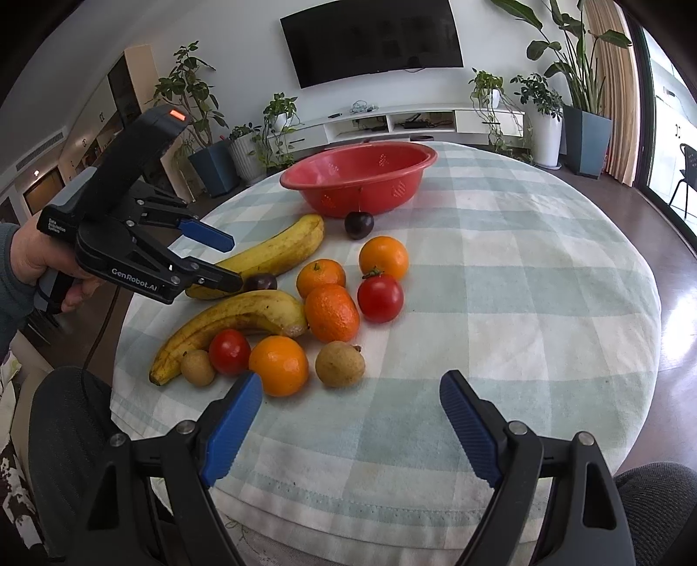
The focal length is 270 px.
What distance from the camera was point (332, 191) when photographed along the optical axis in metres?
0.25

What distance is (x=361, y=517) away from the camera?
0.09m

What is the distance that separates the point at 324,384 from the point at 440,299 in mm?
101

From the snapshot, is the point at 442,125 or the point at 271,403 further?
the point at 442,125

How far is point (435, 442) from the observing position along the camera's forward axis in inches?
4.58

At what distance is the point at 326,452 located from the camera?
124mm

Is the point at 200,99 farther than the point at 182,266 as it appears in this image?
Yes

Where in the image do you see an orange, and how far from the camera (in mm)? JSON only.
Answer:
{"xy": [279, 365], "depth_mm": 142}

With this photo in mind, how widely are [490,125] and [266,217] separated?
6.075 feet

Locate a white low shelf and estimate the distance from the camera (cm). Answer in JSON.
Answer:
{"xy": [392, 122], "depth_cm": 172.7}

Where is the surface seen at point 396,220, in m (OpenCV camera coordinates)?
(0.050, -0.088, 0.276)

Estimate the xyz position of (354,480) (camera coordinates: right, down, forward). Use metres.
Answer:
(0.002, 0.088, 0.110)

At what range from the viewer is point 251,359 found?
0.488ft

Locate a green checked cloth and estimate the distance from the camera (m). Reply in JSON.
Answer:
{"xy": [500, 283], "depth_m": 0.184}

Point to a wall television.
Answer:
(374, 39)

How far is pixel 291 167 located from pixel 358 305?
0.24m

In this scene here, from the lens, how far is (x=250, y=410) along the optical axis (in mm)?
93

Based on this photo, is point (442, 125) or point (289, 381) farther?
point (442, 125)

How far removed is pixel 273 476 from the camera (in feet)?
0.38

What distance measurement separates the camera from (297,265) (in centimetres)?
25.6

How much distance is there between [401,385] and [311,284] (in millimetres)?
95
